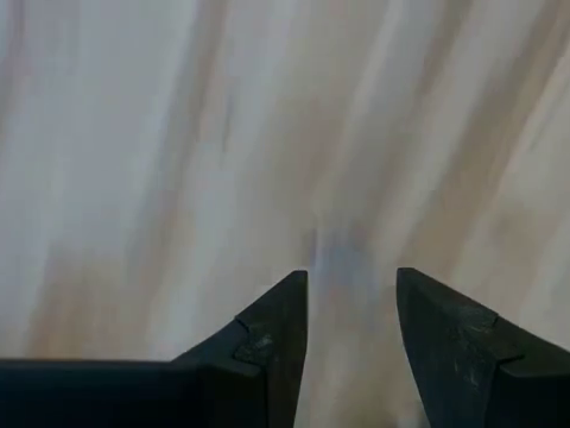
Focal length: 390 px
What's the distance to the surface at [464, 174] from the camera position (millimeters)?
I'd estimate 199 mm.
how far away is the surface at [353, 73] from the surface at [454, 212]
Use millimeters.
Just about 92 mm.
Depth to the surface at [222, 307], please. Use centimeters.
Close to 22.6 cm.
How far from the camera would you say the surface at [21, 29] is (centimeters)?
The depth is 20.1 cm.
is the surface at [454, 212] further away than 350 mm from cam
no
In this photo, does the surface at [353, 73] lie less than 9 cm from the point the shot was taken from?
no
